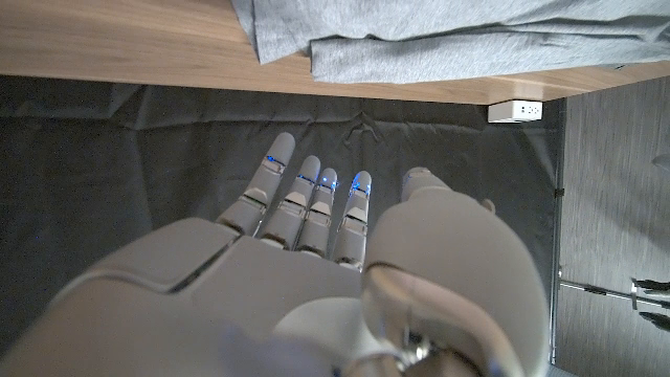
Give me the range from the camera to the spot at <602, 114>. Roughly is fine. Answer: Close to 130 centimeters.
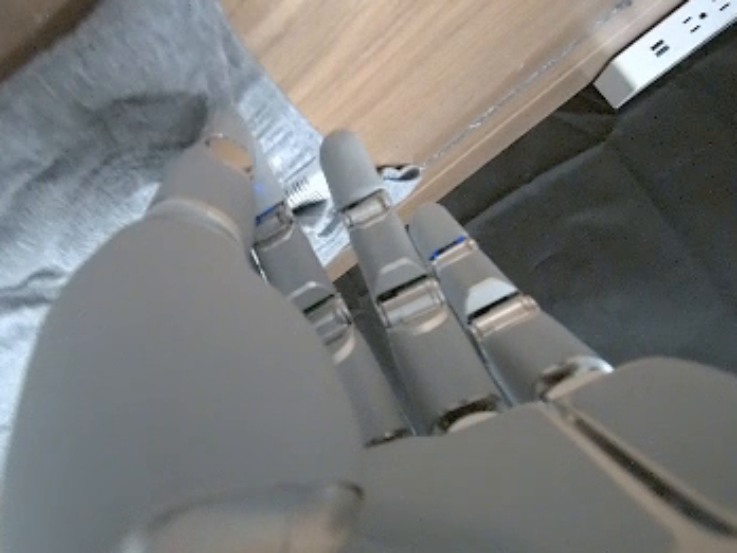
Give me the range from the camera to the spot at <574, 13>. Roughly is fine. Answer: Close to 42 centimeters.
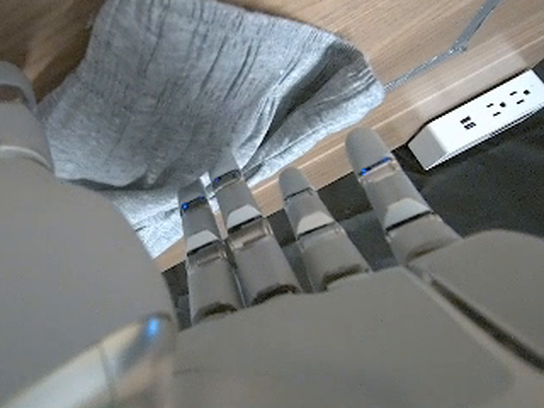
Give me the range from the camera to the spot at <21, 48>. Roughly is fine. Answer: Close to 11 centimeters.
